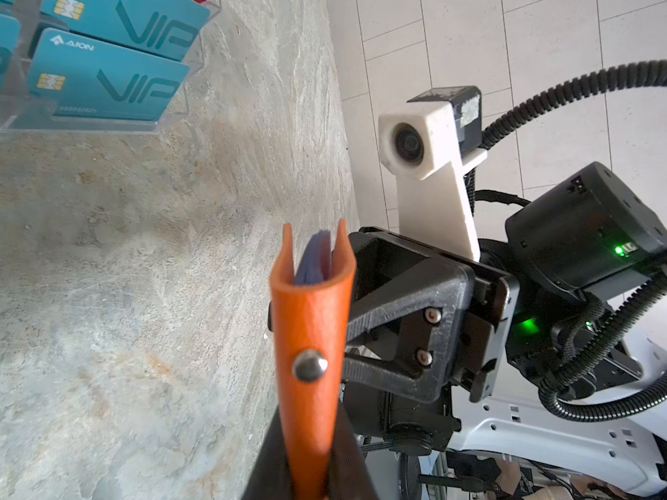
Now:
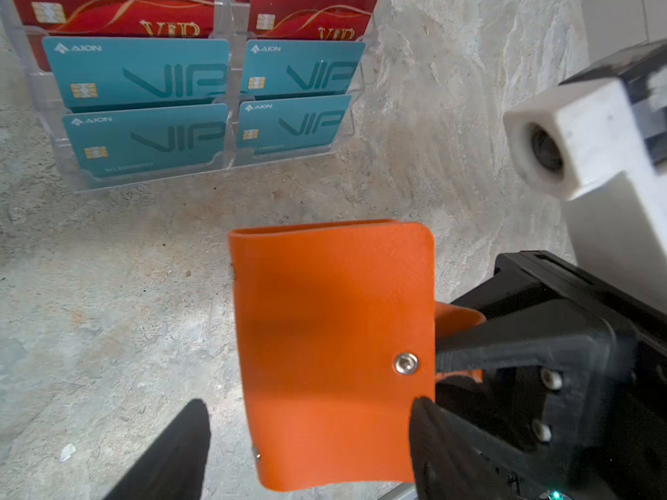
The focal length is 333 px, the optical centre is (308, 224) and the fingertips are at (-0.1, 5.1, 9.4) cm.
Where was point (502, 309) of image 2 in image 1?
[372, 277]
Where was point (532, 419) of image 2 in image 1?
[418, 351]
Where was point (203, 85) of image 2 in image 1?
out of view
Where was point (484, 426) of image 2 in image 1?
[388, 368]
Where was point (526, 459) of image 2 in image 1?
[416, 383]
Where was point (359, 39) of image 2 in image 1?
[203, 5]
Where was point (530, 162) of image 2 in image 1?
[393, 153]
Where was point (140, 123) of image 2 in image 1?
out of view
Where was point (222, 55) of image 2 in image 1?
out of view
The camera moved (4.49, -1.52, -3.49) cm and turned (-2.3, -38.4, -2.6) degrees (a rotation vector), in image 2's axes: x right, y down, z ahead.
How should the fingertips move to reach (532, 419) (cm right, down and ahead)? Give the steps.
Match in image 1: (418, 351)
Lens distortion: small
Without the rotation = (418, 351) rotated by (2.3, 38.4, 2.6) degrees = (792, 434)
Shift in x = 792 - 532 = 260 px
Pixels from centre = 792 - 308 = 484 px
Depth = (focal length * move right - pixels from centre * move ahead) / shift = (333 * 4.49 - 484 * (-3.49)) / 260 = (1495.17 - (-1689.16)) / 260 = 3184.33 / 260 = 12.2 cm
Right of the camera ~ 8.3 cm
Down from the camera ~ 6.6 cm
Offset = (right, down, depth) - fingertips = (8.3, 6.6, 12.2) - (-0.1, 5.1, 9.4) = (8.4, 1.5, 2.8) cm
Between the fingers? no
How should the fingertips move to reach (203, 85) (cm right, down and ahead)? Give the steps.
Match in image 1: out of view, so can't triangulate
Depth by eye ~ 19.9 cm
Right of the camera ~ -6.3 cm
Down from the camera ~ -7.8 cm
Offset = (right, down, depth) - fingertips = (-6.3, -7.8, 19.9) - (-0.1, 5.1, 9.4) = (-6.2, -12.9, 10.5) cm
Between the fingers? no
